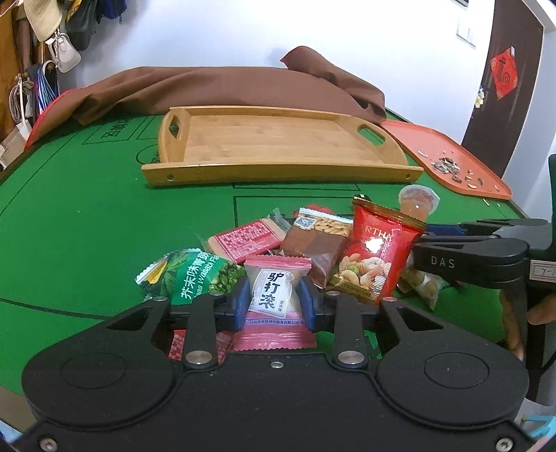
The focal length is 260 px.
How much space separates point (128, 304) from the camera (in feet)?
0.503

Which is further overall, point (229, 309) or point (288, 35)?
point (288, 35)

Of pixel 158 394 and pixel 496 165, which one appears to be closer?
pixel 158 394

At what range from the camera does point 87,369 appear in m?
0.044

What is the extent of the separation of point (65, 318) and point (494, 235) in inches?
12.63

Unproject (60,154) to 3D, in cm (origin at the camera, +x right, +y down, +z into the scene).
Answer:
(-36.5, -11.0, 31.3)

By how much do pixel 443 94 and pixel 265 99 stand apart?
45.13 inches

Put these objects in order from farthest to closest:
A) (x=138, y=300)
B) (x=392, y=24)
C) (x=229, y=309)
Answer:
(x=392, y=24)
(x=138, y=300)
(x=229, y=309)

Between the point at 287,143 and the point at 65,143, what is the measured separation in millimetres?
409

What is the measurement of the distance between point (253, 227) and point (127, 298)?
0.120 m

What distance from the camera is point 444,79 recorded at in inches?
39.37

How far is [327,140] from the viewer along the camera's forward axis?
412 mm

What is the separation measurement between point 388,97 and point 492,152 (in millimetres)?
1151

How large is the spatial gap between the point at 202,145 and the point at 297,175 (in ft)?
0.475

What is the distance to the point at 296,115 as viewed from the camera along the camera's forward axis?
497mm

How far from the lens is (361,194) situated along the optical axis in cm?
30.8

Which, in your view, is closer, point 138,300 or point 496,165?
point 138,300

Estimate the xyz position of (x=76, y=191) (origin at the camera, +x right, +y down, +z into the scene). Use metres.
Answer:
(-0.241, -0.033, 0.243)

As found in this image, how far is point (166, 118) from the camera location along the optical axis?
1.064 feet

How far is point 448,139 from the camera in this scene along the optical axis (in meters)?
0.614

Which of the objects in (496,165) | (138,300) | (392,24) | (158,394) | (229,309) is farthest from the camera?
(496,165)

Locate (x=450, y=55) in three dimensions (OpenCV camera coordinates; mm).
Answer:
(896, -847, 910)

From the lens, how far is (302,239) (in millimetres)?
202
